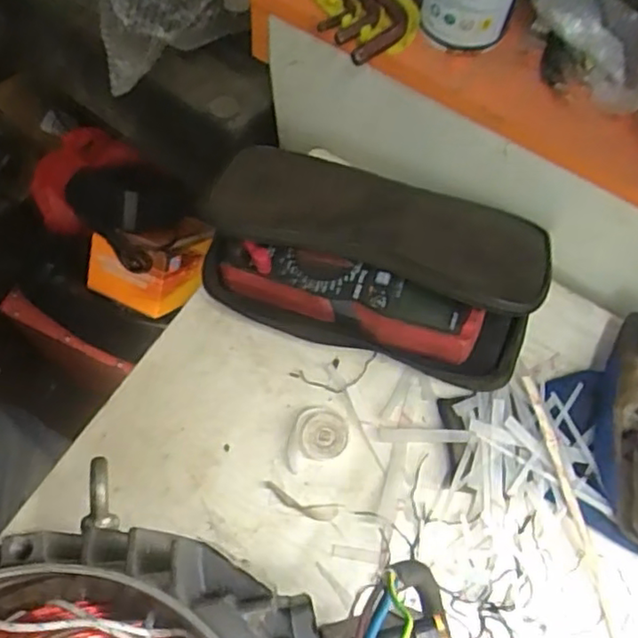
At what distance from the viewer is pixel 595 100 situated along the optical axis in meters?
0.418

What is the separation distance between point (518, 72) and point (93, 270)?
1.689 ft

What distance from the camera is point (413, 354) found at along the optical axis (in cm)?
43.6

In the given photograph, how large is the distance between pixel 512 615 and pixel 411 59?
371mm

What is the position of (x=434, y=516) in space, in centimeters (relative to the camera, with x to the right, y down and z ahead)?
(7.8, 13.3, 42.1)

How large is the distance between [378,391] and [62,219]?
54.0cm

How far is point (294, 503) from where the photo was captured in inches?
16.58

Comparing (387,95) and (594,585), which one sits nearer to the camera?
(594,585)

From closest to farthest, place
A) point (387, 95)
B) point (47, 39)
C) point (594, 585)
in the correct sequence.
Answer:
1. point (594, 585)
2. point (387, 95)
3. point (47, 39)

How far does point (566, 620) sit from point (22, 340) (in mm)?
1075

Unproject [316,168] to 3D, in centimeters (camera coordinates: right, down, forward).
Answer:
(-0.2, -11.3, 47.0)

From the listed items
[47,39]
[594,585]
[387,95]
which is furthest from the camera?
[47,39]

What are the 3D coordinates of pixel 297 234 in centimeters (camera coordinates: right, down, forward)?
(-1.5, -5.7, 42.4)

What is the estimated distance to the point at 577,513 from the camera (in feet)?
1.377

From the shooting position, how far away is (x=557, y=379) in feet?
1.488

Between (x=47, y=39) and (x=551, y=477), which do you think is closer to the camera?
(x=551, y=477)

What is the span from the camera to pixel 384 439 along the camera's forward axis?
0.436 meters

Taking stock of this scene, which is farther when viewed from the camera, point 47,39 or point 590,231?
point 47,39

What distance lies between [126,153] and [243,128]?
1.045 ft

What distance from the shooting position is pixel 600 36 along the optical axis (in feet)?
1.339

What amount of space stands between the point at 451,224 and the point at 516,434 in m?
0.155

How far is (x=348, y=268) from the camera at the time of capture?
43.9cm

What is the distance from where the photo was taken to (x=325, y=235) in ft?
1.395
